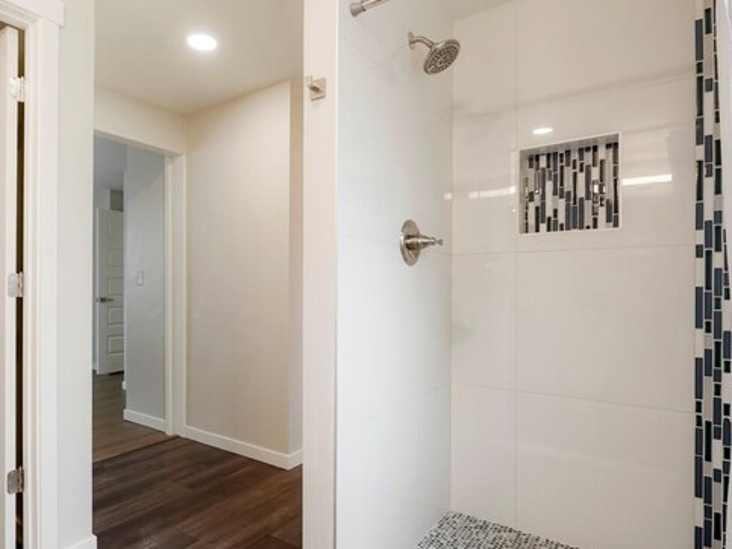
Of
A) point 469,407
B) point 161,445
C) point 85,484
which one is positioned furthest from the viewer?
point 161,445

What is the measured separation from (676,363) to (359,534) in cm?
128

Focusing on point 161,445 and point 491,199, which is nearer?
point 491,199

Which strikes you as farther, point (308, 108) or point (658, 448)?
point (658, 448)

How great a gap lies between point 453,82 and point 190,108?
192 cm

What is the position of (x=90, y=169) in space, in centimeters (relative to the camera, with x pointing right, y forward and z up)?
(-110, 176, 42)

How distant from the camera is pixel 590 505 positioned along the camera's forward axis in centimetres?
187

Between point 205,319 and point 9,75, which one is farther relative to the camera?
point 205,319

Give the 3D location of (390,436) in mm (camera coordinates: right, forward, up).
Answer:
(83, 1663, -586)

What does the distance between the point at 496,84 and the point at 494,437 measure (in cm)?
156

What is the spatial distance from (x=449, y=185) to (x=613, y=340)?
0.92 meters

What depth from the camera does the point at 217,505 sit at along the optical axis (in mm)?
2227

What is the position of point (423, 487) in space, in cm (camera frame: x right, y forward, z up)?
(23, 192, -89)

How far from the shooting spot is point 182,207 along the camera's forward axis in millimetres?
3262

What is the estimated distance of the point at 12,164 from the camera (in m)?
1.60

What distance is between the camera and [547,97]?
1.99 metres

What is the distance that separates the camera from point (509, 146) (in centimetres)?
206

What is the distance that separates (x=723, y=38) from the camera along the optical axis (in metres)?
0.96

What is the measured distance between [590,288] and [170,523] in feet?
6.87

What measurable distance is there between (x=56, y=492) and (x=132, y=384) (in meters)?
2.13

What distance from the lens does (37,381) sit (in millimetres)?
1565

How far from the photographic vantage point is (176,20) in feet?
7.09

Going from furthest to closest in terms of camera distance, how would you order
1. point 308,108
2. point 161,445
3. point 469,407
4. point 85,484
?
1. point 161,445
2. point 469,407
3. point 85,484
4. point 308,108
